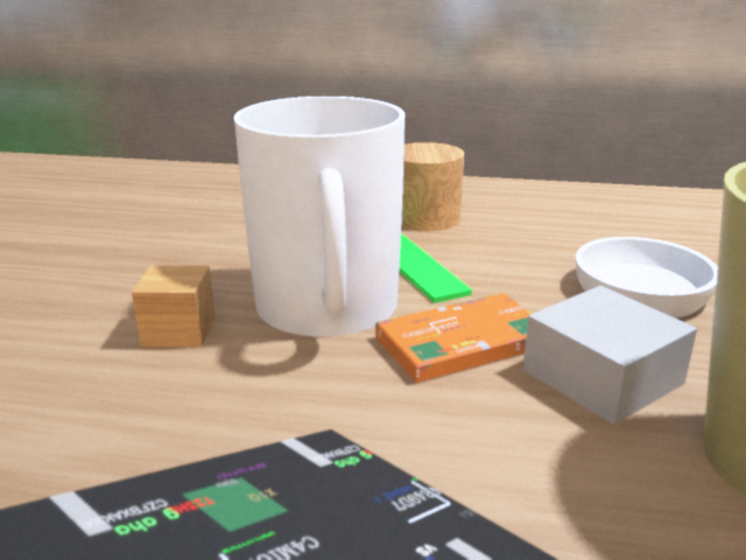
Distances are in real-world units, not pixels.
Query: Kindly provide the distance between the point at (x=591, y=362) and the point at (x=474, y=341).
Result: Roughly 59mm.
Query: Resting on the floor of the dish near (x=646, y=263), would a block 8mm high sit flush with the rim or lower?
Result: Yes.
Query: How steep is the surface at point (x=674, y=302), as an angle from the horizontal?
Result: Roughly 81°.
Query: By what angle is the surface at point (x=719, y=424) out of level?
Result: Roughly 83°.
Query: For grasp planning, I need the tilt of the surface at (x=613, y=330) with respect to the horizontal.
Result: Roughly 0°.
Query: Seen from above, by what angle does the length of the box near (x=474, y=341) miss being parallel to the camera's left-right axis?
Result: Roughly 25°.
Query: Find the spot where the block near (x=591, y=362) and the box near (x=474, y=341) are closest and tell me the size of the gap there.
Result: Roughly 5mm.
